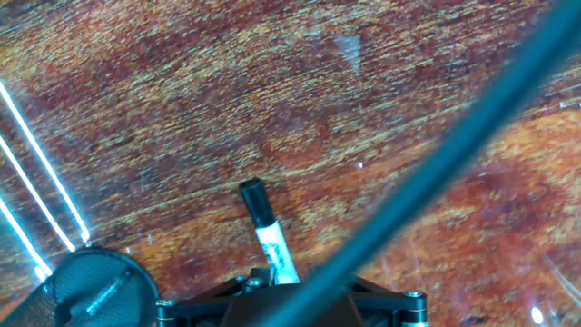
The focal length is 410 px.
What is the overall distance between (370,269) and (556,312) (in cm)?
13.9

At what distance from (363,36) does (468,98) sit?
7.4 cm

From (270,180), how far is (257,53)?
8.3cm

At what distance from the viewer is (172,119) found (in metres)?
0.266

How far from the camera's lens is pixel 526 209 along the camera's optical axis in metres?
0.268

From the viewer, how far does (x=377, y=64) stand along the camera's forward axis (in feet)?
0.800

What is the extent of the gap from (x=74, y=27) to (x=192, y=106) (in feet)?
0.276

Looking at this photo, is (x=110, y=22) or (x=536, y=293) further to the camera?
(x=536, y=293)

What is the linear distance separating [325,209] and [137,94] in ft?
0.472

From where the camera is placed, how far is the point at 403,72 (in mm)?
244

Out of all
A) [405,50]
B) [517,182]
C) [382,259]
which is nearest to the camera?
[405,50]

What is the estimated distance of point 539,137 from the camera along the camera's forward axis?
0.251 meters

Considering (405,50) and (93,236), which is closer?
(405,50)

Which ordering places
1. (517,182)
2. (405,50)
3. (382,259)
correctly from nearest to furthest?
(405,50) → (517,182) → (382,259)

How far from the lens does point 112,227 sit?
299mm

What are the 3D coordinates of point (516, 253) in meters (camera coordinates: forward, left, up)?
(0.280, -0.151, -0.057)

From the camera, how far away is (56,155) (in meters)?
0.282

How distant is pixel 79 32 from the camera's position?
25.2 cm

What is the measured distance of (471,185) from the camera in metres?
0.266

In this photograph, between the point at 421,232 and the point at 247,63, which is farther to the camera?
the point at 421,232

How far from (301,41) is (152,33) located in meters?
0.090

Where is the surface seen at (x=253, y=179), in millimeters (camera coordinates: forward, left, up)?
(274, 27, -7)

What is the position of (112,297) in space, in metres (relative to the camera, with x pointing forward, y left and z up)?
(0.294, 0.130, -0.091)
